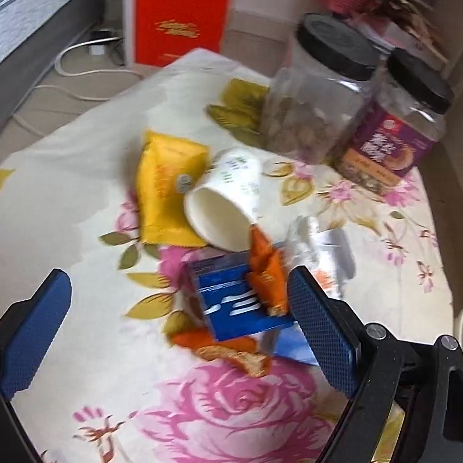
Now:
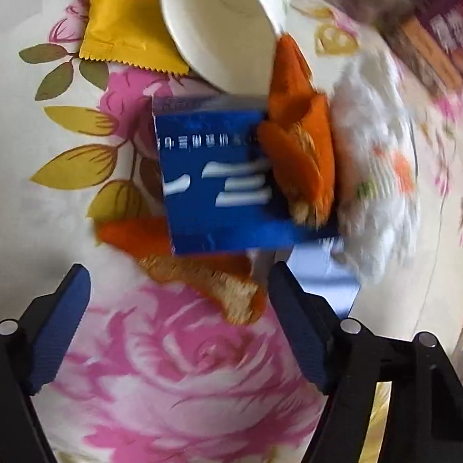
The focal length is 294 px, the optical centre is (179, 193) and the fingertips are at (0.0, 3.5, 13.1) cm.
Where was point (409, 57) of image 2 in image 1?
[354, 176]
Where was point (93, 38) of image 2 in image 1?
[149, 230]
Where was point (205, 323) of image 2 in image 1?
[238, 381]
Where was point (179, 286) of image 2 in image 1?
[219, 362]
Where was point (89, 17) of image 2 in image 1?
[141, 214]
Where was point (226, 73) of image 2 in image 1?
[228, 241]
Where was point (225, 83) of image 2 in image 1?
[228, 246]
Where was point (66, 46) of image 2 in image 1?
[130, 233]
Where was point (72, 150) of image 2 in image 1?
[148, 297]
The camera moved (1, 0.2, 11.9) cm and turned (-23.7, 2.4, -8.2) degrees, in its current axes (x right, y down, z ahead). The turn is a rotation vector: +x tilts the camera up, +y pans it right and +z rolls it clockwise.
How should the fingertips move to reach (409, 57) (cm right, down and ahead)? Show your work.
Match in image 1: (354, 176)
Lens distortion: too large to triangulate
Estimated depth ≈ 18.2 cm
Right of the camera ≈ 20.8 cm
Down from the camera ≈ -12.3 cm
Offset = (right, down, depth) - fingertips = (20.8, -12.3, 18.2) - (0.0, 3.5, 13.1) = (20.8, -15.8, 5.1) cm
Between the fingers? no
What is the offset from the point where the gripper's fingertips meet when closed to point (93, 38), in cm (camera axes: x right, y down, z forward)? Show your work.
Match in image 1: (149, 230)
Lens distortion: too large to triangulate
Estimated depth ≈ 13.8 cm
Right of the camera ≈ -4.6 cm
Down from the camera ≈ -8.4 cm
Offset = (right, down, depth) - fingertips = (-4.6, -8.4, 13.8) - (0.0, 3.5, 13.1) = (-4.6, -11.9, 0.7) cm
Between the fingers? no
